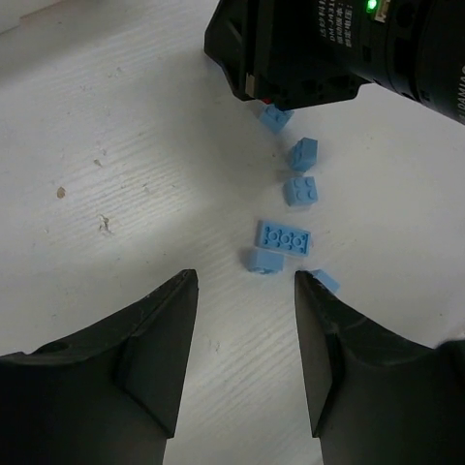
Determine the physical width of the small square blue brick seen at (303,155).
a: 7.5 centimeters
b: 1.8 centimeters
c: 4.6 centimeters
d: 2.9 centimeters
b
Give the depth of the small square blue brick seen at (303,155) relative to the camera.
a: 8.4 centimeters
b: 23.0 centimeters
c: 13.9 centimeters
b
